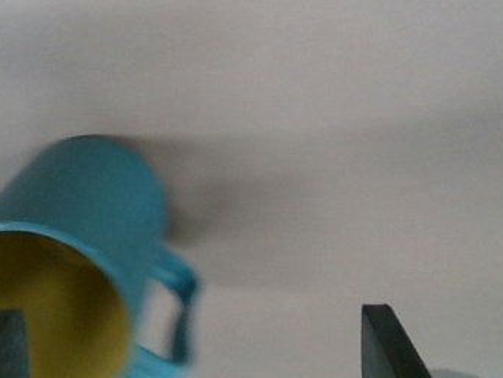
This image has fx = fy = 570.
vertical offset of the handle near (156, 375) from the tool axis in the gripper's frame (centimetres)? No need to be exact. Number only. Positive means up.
-6
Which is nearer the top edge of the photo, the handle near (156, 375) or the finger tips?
the finger tips
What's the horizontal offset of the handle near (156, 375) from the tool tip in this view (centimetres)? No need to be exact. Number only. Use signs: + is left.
+2
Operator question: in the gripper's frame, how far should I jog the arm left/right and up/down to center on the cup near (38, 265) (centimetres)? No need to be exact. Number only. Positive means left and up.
(+8, -3)
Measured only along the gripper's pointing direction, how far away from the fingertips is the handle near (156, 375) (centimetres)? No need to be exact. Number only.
7
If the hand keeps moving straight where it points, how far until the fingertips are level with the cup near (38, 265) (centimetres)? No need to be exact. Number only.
11
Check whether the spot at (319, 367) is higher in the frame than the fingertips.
no
